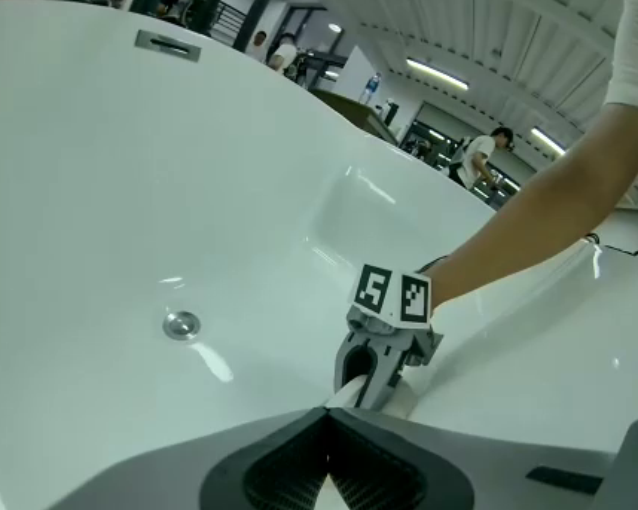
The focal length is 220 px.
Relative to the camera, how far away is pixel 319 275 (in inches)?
26.91

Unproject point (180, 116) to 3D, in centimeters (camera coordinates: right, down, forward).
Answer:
(-22.5, -23.7, 32.3)

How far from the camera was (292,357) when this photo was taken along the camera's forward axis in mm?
401

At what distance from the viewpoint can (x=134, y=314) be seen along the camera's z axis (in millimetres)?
326

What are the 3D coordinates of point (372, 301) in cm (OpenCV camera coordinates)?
(6.4, 5.4, 26.0)

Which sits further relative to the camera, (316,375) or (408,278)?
(316,375)

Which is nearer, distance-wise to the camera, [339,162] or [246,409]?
[246,409]

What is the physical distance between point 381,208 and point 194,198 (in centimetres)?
56.3

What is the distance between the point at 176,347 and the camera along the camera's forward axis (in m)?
0.318

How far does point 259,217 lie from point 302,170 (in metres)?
0.193

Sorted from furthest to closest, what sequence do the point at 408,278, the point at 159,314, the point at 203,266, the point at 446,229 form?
the point at 446,229, the point at 203,266, the point at 159,314, the point at 408,278

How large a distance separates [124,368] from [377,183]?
81.6cm

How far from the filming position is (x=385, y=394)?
0.227 metres

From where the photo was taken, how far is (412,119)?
4927mm

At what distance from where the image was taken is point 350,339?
0.304m

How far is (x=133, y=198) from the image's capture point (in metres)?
0.310

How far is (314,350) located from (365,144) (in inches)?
27.87

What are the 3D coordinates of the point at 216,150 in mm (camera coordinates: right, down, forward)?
(-195, -205, 408)

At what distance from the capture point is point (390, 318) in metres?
0.228

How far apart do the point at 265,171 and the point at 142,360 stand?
467mm

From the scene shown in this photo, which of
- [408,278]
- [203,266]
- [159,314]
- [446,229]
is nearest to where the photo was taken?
[408,278]

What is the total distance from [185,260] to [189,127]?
10.13 inches

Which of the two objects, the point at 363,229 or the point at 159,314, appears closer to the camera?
the point at 159,314
